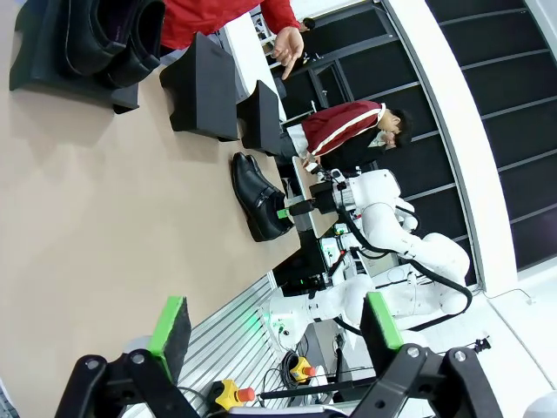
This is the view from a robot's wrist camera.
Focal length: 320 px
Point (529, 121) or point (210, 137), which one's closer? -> point (210, 137)
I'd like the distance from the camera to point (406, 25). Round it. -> 3.6 m
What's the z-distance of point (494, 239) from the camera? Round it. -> 3.6 m
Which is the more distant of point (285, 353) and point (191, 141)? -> point (285, 353)
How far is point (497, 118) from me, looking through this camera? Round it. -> 3.4 m
